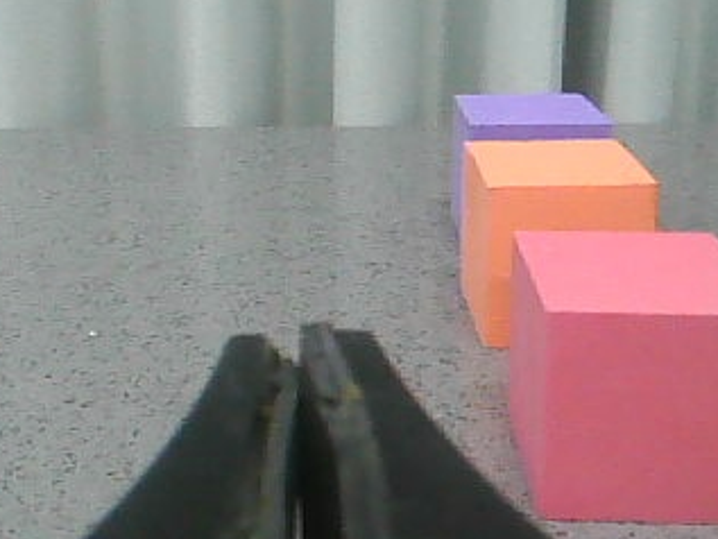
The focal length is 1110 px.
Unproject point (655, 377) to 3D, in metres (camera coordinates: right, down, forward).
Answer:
(0.075, 0.027, 0.294)

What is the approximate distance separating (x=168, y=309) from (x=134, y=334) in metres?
0.025

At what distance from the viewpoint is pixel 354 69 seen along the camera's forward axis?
0.705 metres

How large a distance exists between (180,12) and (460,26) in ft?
0.601

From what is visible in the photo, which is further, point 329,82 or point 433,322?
point 329,82

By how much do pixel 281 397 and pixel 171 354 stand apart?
11.75 inches

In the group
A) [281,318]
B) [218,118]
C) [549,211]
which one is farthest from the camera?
[218,118]

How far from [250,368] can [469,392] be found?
0.893 feet

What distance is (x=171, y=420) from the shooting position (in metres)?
0.356

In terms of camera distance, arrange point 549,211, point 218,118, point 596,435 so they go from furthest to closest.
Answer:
point 218,118 → point 549,211 → point 596,435

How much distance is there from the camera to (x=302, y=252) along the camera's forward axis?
49.7cm

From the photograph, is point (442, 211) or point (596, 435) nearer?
point (596, 435)

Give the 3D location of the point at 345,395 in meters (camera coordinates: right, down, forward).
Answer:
(-0.001, 0.011, 0.103)

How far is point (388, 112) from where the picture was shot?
2.356ft

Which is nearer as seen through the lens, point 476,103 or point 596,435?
point 596,435

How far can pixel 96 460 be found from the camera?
33.3 cm

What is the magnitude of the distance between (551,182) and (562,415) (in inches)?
4.45

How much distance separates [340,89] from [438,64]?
0.068m

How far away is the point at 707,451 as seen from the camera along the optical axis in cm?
30.2

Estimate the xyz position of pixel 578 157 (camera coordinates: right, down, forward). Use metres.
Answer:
(0.082, -0.042, 0.418)

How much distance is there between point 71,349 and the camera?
0.402 m

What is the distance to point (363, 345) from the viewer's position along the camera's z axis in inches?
4.59

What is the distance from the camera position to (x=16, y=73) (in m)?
0.697
